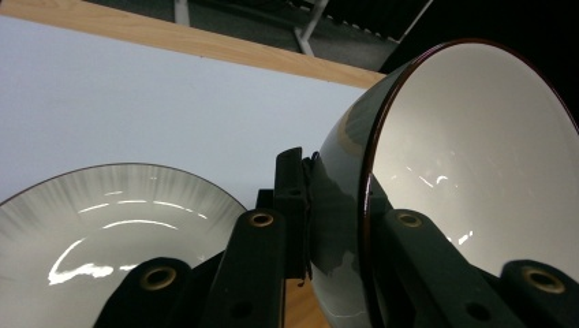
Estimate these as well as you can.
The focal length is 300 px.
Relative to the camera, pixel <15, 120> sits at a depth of 8.9 inches.
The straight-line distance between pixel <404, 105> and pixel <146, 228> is 7.4 inches.
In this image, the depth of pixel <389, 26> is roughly 98.1 inches.
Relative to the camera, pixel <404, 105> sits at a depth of 5.9 inches.
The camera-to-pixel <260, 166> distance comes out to 12.0 inches.
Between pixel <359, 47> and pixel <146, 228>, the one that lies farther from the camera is pixel <359, 47>.
